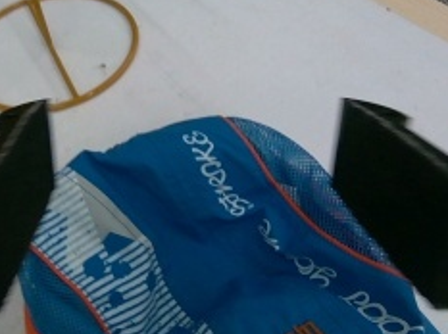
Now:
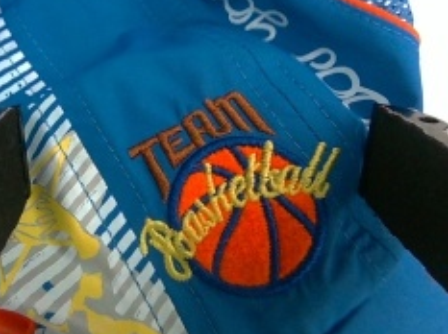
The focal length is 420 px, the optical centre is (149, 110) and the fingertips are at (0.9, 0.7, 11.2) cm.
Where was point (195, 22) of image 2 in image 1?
[278, 273]
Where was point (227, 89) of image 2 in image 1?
[304, 319]
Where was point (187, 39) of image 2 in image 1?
[275, 286]
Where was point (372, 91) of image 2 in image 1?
[394, 316]
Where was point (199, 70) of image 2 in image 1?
[285, 306]
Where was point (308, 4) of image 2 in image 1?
[347, 263]
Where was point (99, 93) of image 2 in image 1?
[225, 322]
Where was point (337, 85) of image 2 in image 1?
[372, 314]
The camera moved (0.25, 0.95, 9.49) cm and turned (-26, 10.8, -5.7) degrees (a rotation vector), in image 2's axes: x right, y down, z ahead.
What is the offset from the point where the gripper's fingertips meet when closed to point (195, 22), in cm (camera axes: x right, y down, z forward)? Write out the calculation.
In image 1: (278, 273)
Lens distortion: small
Without the rotation = (278, 273) rotated by (26, -10.8, 5.7) degrees = (182, 79)
Shift in y = 79 - 22 = 57 px
Pixels from centre = 79 - 110 = -31 px
Depth = (focal length * move down - pixels from centre * move ahead) / shift = (420 * 0.95 - (-31) * 9.49) / 57 = (399 - (-294.19)) / 57 = 693.19 / 57 = 12.2 cm
Right of the camera = (x - centre x) * depth / focal length = (195 - 149) * 12.2 / 420 = 1.3 cm
Down from the camera = (y - centre y) * depth / focal length = (22 - 110) * 12.2 / 420 = -2.6 cm
From the fingertips = (right, down, depth) - fingertips = (1.3, -2.6, 12.2) - (0.9, 0.7, 11.2) = (0.4, -3.3, 1.0) cm
Would closing now pinch that exact spot? no
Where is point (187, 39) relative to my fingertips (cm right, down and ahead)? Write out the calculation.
In image 1: (275, 286)
Lens distortion: small
Without the rotation = (275, 286) rotated by (26, -10.8, 5.7) degrees = (178, 90)
Shift in y = 90 - 39 = 51 px
Pixels from centre = 90 - 110 = -20 px
Depth = (focal length * move down - pixels from centre * move ahead) / shift = (420 * 0.95 - (-20) * 9.49) / 51 = (399 - (-189.8)) / 51 = 588.8 / 51 = 11.5 cm
Right of the camera = (x - centre x) * depth / focal length = (187 - 149) * 11.5 / 420 = 1.0 cm
Down from the camera = (y - centre y) * depth / focal length = (39 - 110) * 11.5 / 420 = -1.9 cm
From the fingertips = (right, down, depth) - fingertips = (1.0, -1.9, 11.5) - (0.9, 0.7, 11.2) = (0.1, -2.6, 0.3) cm
Would closing now pinch that exact spot? no
